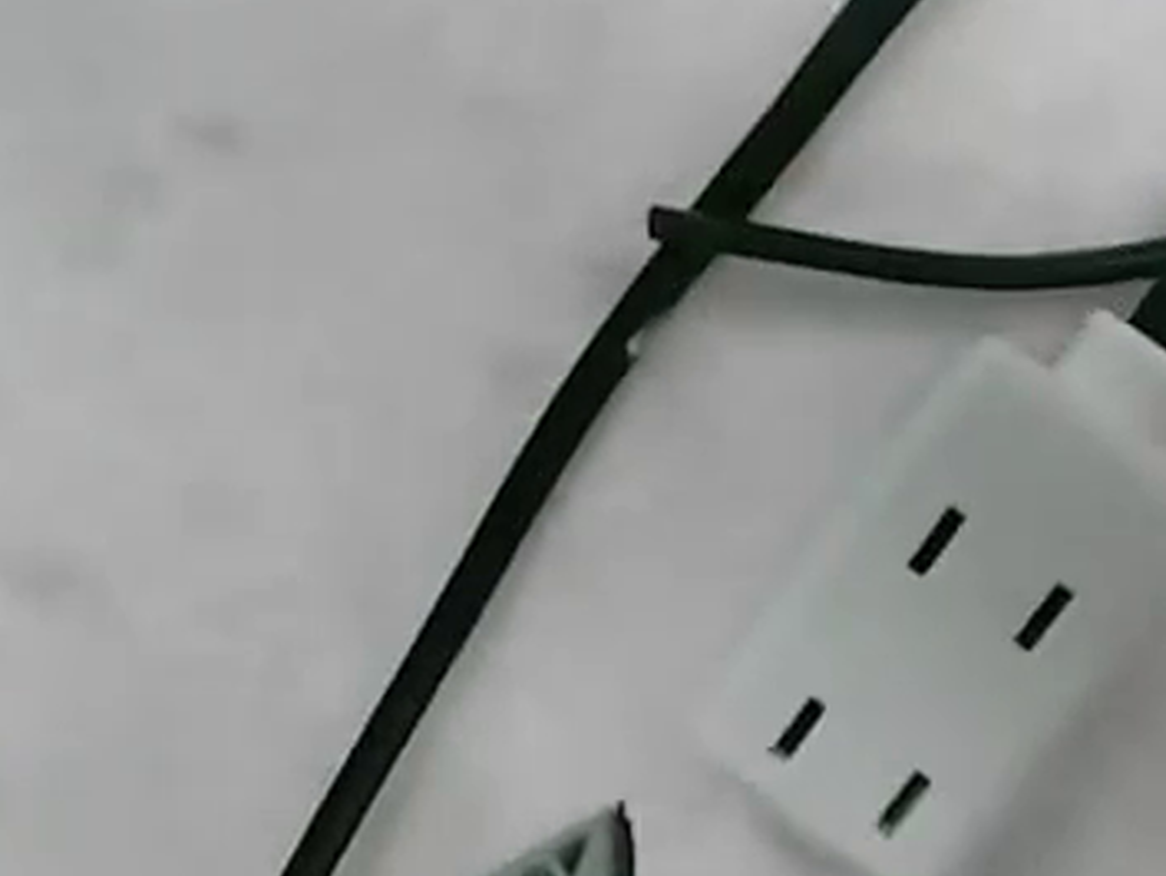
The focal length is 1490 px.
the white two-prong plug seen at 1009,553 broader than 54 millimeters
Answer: No.
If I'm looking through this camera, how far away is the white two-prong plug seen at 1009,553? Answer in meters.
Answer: 0.158 meters.
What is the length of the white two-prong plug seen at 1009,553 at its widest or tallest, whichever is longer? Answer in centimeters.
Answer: 6.4 centimeters.
